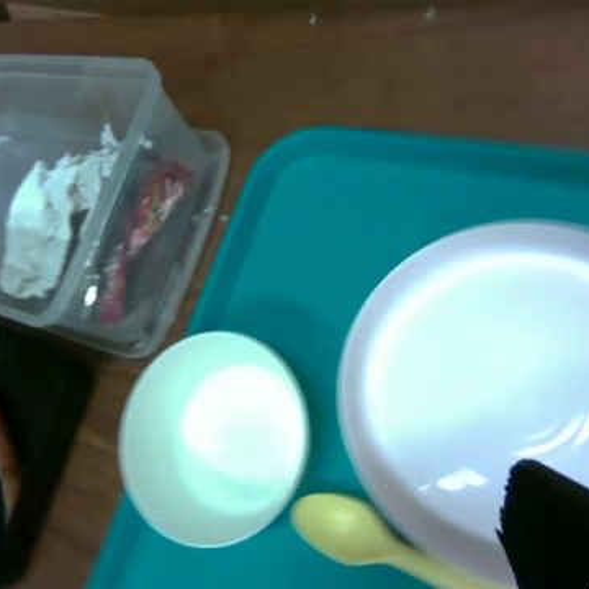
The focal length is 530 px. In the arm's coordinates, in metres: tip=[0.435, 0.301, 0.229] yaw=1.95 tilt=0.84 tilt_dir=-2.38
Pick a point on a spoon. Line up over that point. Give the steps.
Spoon: at (339, 524)
Where the gripper would land: (408, 480)
Offset right in the image: about -0.038 m
Offset up in the image: about -0.023 m
Image right, in the arm's axes = (cos(yaw), sin(yaw)) = (cos(1.95), sin(1.95)) = (-0.370, 0.929)
Image up, in the arm's axes = (-sin(yaw), cos(yaw)) = (-0.929, -0.370)
Move = offset right * image right + offset up * image up = -0.038 * (-0.370, 0.929) + (-0.023) * (-0.929, -0.370) = (0.035, -0.027) m
Target = tip + move = (0.435, 0.301) + (0.035, -0.027) = (0.470, 0.274) m
Length of the move = sqrt(0.035^2 + (-0.027)^2) = 0.044 m
Lined up before moving (within 0.02 m)? 0.044 >= 0.02, so no
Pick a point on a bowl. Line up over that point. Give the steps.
Bowl: at (215, 418)
Where the gripper would land: (408, 480)
Offset right in the image: about -0.118 m
Offset up in the image: about 0.036 m
Image right, in the arm's axes = (cos(yaw), sin(yaw)) = (cos(1.95), sin(1.95)) = (-0.370, 0.929)
Image up, in the arm's axes = (-sin(yaw), cos(yaw)) = (-0.929, -0.370)
Move = offset right * image right + offset up * image up = -0.118 * (-0.370, 0.929) + 0.036 * (-0.929, -0.370) = (0.010, -0.123) m
Target = tip + move = (0.435, 0.301) + (0.010, -0.123) = (0.445, 0.178) m
Length of the move = sqrt(0.010^2 + (-0.123)^2) = 0.123 m
Lined up before moving (within 0.02 m)? 0.123 >= 0.02, so no
